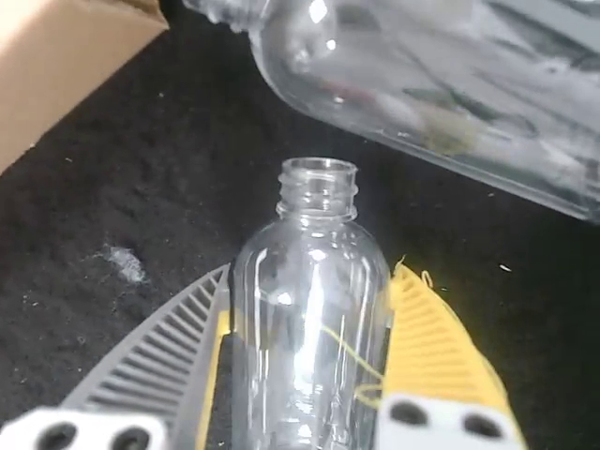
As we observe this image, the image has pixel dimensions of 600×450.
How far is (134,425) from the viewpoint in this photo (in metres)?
0.07

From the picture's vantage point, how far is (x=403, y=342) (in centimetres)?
10.0

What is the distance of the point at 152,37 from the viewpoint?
4.52 inches

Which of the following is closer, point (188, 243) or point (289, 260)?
point (289, 260)

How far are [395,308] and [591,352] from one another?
7.6 cm

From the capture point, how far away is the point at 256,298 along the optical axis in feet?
0.37

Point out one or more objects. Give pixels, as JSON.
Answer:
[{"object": "capless clear bottle", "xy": [308, 328]}]

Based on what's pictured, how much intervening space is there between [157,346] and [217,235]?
0.155 feet

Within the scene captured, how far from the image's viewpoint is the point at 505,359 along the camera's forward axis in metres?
0.14

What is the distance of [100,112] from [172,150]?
23 mm

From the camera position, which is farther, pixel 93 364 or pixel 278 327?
pixel 93 364

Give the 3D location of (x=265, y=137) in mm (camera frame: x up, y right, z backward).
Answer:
(24, -7, -125)

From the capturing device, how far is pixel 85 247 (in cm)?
14.0

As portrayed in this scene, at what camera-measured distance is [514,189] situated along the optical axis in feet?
0.41

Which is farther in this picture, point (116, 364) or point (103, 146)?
point (103, 146)

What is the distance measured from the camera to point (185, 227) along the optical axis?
13.5cm

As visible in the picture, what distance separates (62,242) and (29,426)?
82mm

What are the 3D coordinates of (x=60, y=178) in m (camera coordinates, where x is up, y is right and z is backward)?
(0.013, -0.071, -0.133)
